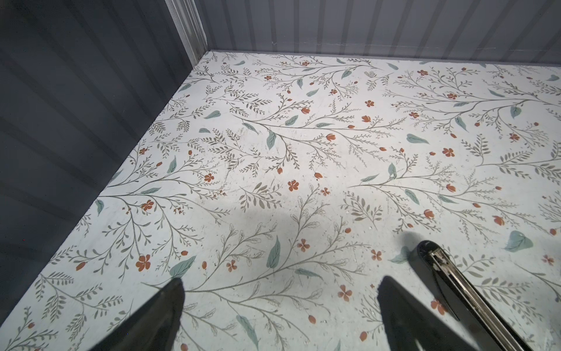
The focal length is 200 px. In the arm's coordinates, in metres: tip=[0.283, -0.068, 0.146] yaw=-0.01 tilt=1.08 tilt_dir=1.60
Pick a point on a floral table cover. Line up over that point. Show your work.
Floral table cover: at (299, 162)
Where the gripper would land: (287, 308)
Error right in the image ≈ 0.022 m
Error up in the image ≈ 0.176 m
Image right, in the arm's axes = (cos(yaw), sin(yaw)) = (cos(-0.01), sin(-0.01)) = (1.000, -0.010)
Image up, in the arm's axes = (-sin(yaw), cos(yaw)) = (0.010, 1.000)
Move = error right × image right + error up × image up = 0.022 × (1.000, -0.010) + 0.176 × (0.010, 1.000) = (0.024, 0.176) m
Goal = tip + move = (0.283, -0.068) + (0.024, 0.176) = (0.307, 0.108) m
Distance to move = √(0.024² + 0.176²) = 0.178 m
Lined up before the move (within 0.02 m)? 0.178 ≥ 0.02, so no
